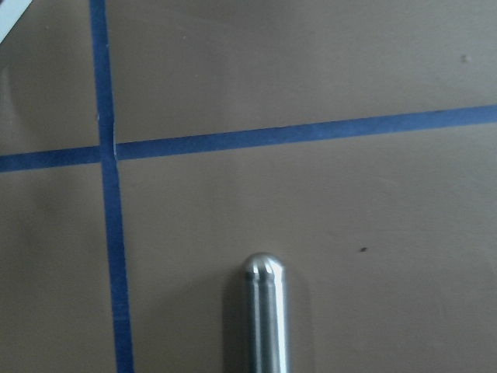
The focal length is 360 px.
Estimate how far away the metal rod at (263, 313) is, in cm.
18.9
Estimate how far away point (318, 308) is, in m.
0.194
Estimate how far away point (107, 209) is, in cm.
20.3
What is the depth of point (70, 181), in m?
0.206
